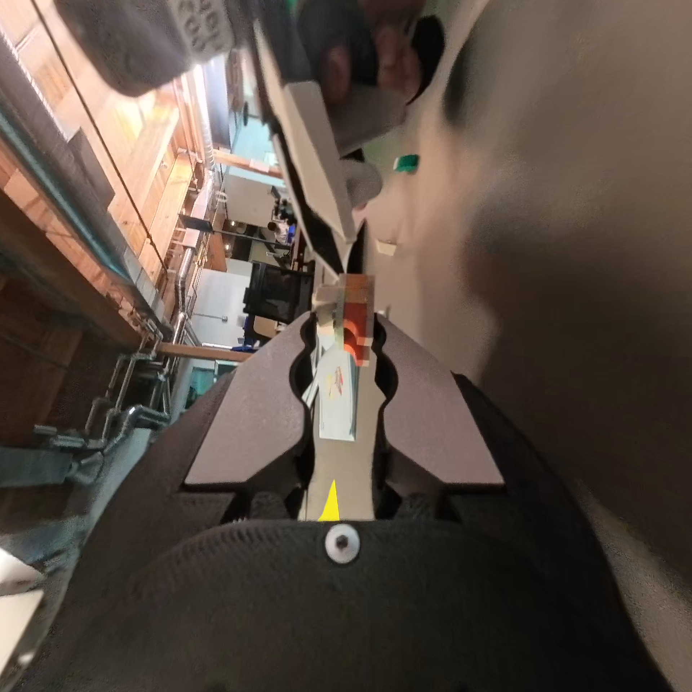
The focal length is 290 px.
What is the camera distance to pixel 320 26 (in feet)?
0.400

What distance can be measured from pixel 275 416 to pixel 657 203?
106 mm

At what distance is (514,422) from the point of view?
98 mm

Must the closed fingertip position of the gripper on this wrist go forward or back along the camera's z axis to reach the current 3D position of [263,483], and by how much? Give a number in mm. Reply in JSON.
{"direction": "back", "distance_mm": 87}

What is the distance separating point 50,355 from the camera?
3.450 meters

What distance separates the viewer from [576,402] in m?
0.079

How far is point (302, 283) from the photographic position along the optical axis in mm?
2345

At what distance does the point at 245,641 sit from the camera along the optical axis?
4.0 centimetres

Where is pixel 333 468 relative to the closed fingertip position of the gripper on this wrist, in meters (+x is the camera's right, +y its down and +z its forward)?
(-0.014, 0.152, 0.174)

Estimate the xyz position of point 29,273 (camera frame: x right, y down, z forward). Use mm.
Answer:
(-3069, -704, 2815)

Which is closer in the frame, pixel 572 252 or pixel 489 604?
pixel 489 604

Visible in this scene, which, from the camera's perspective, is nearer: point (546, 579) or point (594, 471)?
point (546, 579)

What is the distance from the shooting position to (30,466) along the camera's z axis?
9.096ft

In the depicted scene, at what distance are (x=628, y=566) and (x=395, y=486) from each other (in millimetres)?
52

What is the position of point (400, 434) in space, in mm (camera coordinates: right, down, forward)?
(14, 23, 75)

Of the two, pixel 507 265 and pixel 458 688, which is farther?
pixel 507 265

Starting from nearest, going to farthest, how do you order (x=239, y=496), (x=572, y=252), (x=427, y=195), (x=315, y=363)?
(x=239, y=496), (x=572, y=252), (x=427, y=195), (x=315, y=363)

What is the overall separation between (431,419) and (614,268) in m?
0.061

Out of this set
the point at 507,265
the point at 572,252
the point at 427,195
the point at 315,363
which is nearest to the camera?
the point at 572,252

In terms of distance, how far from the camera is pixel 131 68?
157 mm

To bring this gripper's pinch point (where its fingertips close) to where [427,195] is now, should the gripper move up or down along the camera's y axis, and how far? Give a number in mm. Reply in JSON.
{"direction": "up", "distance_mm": 81}

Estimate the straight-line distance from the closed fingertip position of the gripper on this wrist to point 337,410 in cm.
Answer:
20.0

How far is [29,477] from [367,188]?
4.240 meters

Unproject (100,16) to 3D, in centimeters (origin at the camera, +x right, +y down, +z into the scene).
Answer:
(-11.6, -15.5, 13.7)

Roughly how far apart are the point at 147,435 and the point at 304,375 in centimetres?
542.5

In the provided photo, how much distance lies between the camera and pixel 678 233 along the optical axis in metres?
0.063

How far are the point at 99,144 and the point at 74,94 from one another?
0.482 m
